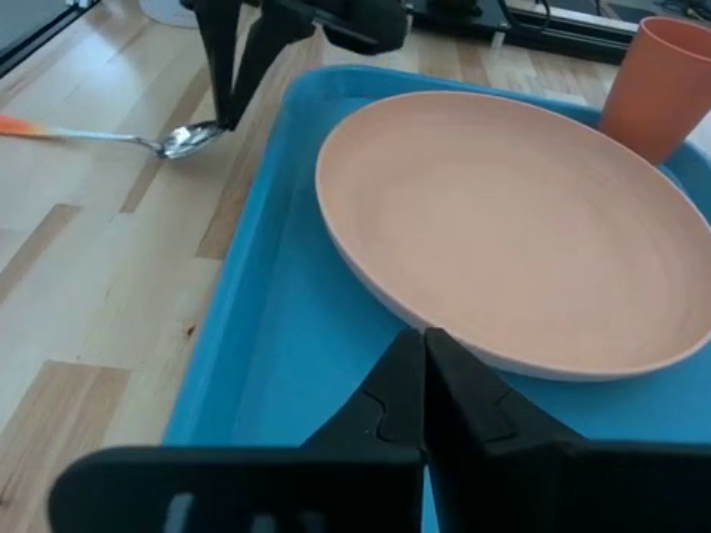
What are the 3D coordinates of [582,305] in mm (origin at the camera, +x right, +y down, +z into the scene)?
(148, 26, 308)

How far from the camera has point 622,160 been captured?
1.207 feet

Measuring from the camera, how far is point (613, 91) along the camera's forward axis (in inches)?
15.96

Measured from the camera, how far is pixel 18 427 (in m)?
0.222

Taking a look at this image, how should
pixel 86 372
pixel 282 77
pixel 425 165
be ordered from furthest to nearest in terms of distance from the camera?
pixel 282 77 → pixel 425 165 → pixel 86 372

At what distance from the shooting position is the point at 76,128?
1.276 feet

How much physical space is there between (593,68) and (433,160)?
0.369 meters

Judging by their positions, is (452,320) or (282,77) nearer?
(452,320)

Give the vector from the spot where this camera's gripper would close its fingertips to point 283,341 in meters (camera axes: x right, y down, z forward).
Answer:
(-0.053, 0.022, 0.159)

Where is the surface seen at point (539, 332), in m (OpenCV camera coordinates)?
(0.111, 0.040, 0.285)

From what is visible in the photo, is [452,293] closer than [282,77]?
Yes

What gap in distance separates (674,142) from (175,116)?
42.6cm

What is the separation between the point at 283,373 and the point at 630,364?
0.596 ft

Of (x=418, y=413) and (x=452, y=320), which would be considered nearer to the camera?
(x=418, y=413)

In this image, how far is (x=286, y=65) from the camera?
1.664ft

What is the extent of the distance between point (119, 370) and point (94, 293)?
5.7 centimetres

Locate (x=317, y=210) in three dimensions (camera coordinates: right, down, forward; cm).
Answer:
(-2.6, -3.9, 34.3)

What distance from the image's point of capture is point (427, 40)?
0.599 metres

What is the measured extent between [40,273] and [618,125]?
0.446m

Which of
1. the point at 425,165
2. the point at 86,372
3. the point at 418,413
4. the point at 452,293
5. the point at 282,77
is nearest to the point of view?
the point at 418,413

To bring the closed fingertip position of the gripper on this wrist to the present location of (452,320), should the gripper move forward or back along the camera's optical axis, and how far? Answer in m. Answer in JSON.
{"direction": "forward", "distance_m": 0.169}

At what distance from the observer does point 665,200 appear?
13.59 inches

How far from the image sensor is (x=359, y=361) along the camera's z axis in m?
0.263

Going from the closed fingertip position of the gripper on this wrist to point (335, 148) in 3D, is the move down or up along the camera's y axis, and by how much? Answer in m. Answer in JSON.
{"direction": "up", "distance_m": 0.097}

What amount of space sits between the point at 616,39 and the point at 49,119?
0.668 meters

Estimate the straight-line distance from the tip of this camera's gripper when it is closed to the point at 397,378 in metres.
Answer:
0.032

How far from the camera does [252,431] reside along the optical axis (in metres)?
0.228
